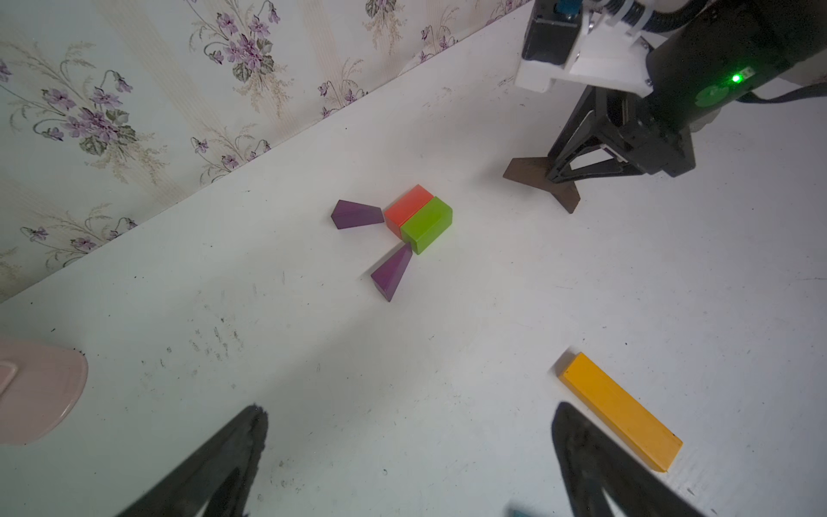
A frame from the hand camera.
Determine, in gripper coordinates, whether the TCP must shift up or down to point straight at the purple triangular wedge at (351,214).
down

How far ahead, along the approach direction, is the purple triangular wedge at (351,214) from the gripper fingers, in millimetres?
around 282 mm

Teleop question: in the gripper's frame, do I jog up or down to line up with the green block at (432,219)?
down

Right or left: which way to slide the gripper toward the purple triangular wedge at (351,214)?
left

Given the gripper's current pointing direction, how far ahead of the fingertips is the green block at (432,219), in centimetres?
around 26.0 cm

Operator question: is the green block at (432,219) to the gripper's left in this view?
no

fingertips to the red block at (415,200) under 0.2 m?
no

